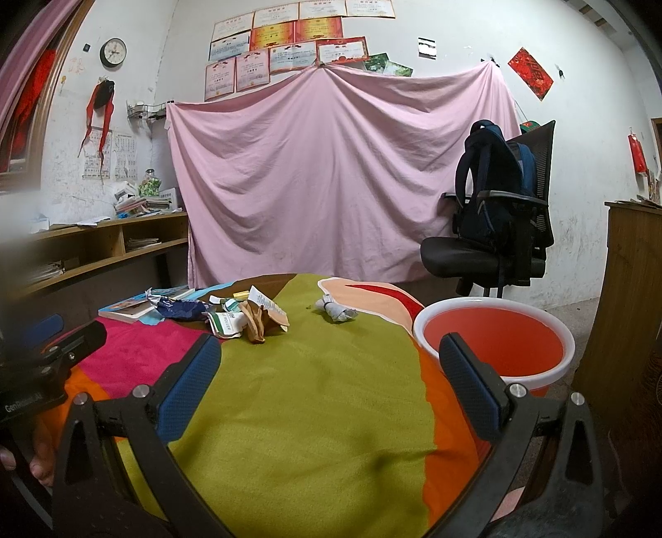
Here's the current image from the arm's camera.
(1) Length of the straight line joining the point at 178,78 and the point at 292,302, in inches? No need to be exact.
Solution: ~66 inches.
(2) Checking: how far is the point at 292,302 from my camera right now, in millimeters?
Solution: ~406 millimeters.
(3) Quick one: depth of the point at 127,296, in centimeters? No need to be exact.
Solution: ~107 centimeters.
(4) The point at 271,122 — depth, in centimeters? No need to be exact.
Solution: ~110 centimeters.
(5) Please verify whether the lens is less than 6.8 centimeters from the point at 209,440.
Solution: No.
